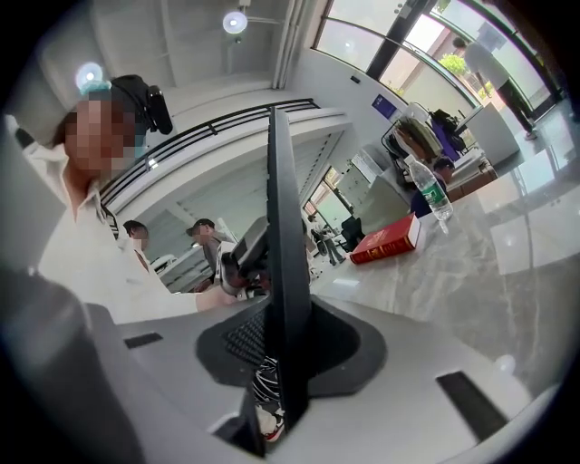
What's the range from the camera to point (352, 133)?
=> 2.683 meters
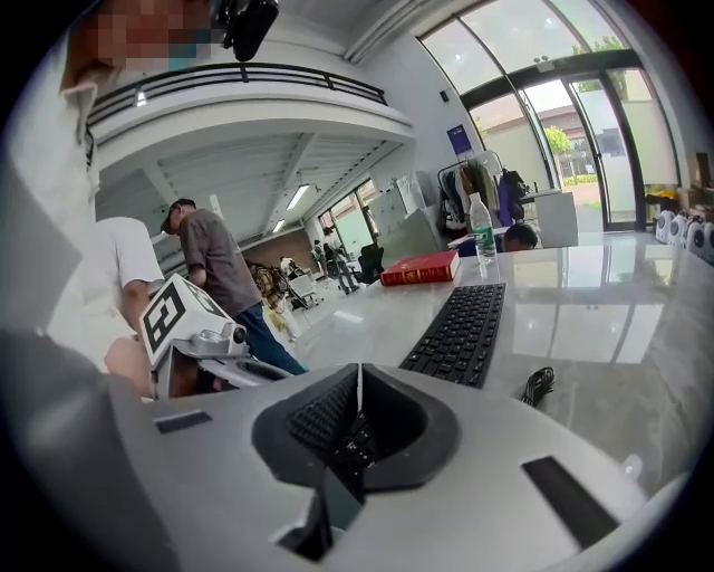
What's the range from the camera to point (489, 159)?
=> 1.727 meters
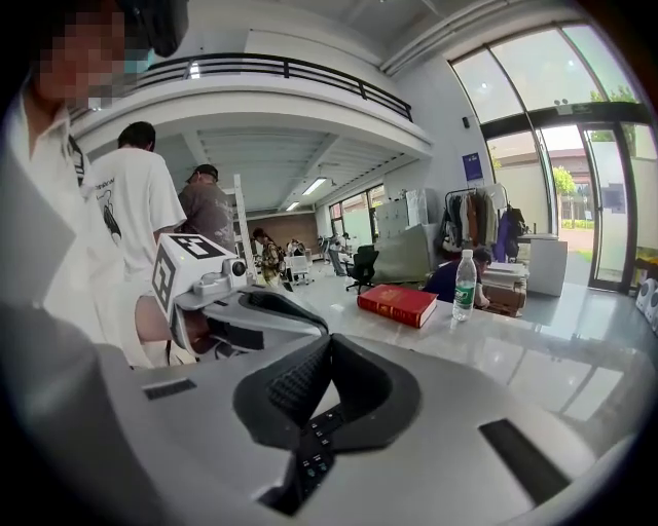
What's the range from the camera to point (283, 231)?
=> 5.089 meters
